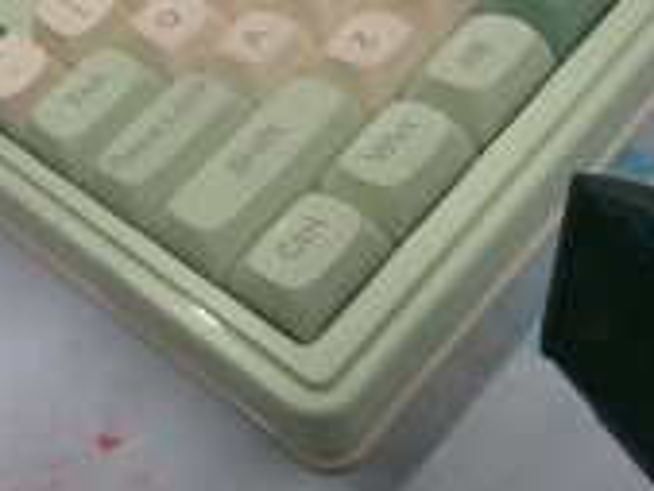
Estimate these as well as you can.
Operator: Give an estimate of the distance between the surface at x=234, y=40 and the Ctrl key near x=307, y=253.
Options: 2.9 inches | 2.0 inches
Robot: 2.0 inches
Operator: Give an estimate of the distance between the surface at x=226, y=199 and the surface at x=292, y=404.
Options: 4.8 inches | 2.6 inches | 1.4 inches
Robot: 1.4 inches
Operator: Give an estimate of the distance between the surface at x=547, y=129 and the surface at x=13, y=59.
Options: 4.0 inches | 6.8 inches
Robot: 4.0 inches
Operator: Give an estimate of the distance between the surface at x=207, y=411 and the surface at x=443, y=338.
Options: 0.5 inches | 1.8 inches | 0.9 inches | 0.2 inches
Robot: 1.8 inches
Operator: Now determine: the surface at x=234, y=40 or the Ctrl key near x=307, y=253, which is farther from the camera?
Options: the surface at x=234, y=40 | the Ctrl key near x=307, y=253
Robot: the surface at x=234, y=40
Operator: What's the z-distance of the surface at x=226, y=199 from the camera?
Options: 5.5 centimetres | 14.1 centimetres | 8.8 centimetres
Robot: 14.1 centimetres
